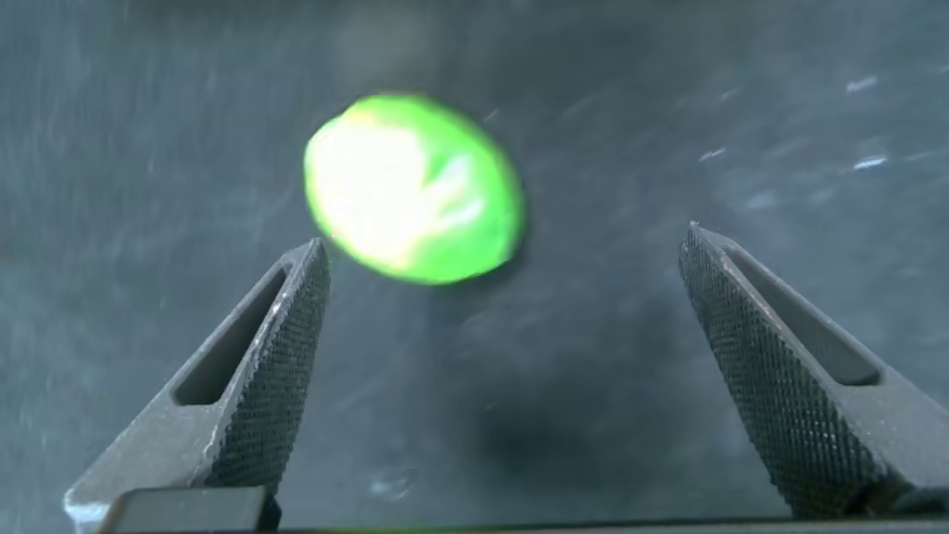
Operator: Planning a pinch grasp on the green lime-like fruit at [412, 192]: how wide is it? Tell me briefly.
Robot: It measures about 8.6 cm.
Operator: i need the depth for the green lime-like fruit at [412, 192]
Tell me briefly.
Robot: It's 16.0 cm away.
